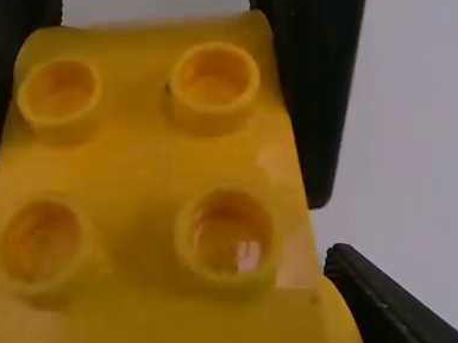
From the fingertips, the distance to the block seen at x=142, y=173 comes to 4.7 cm.
